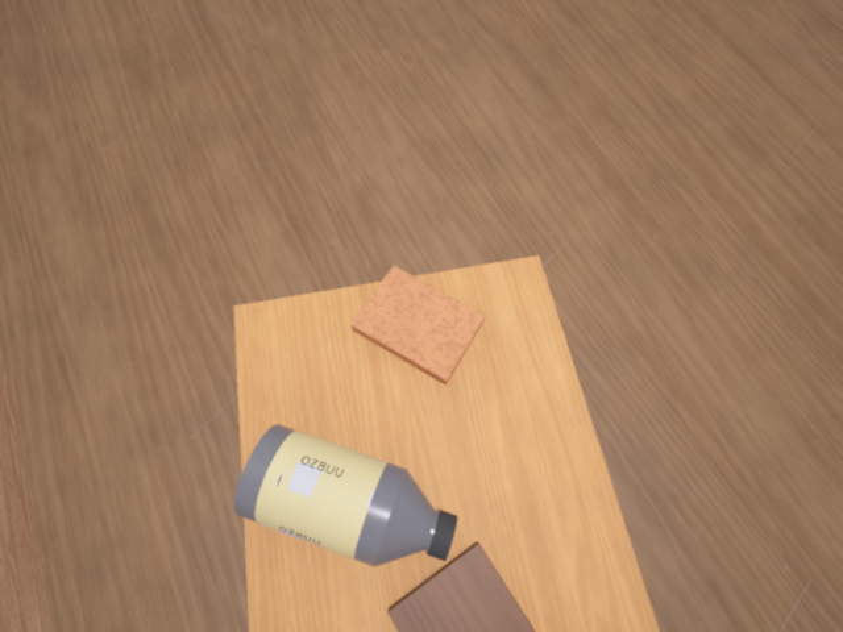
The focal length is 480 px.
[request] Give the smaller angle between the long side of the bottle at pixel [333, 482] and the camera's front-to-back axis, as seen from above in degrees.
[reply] 73°
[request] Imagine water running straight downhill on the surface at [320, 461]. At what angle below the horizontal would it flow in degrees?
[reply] 33°
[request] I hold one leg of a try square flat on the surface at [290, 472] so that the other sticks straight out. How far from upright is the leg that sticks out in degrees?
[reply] 9°
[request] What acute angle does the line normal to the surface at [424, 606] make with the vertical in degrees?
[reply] 0°
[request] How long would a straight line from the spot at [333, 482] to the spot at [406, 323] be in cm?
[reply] 14.6cm
